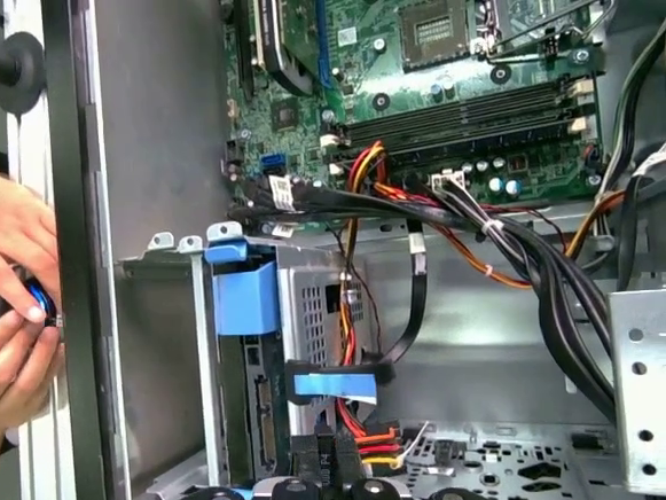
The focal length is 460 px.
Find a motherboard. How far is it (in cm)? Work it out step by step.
Position in the image: (476, 87)
Edge pixels: (228, 100), (596, 100)
Apparent size = 596 - 228 = 368 px
True size ≈ 24.3 cm
Distance = focal length * true size / apparent size = 460 * 24.3 / 368 = 30.4 cm
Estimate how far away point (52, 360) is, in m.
0.428
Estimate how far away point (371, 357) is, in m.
0.300
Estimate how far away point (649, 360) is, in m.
0.133
